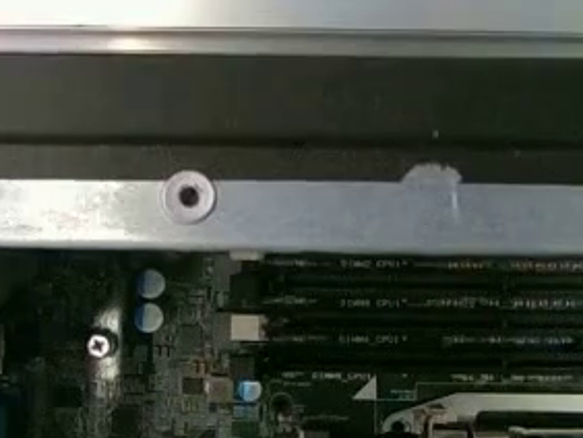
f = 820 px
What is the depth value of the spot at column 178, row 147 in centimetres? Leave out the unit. 7.8
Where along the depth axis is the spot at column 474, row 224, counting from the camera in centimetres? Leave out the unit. 7.7
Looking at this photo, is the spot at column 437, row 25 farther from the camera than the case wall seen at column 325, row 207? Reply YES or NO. YES
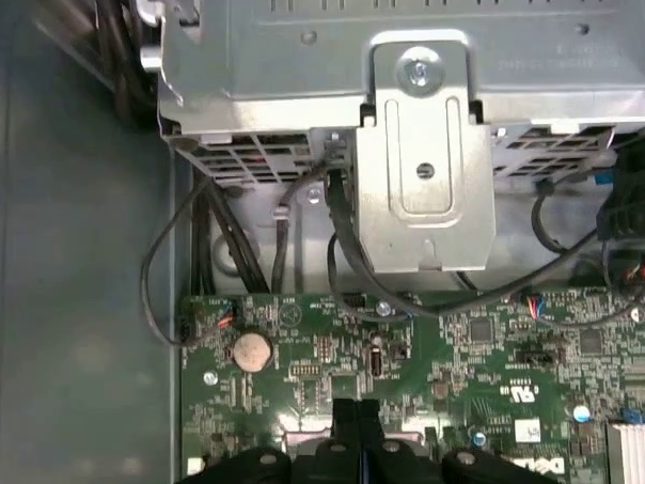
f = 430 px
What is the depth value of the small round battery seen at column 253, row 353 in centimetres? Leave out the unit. 22.2
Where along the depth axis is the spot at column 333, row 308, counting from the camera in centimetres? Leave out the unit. 22.9
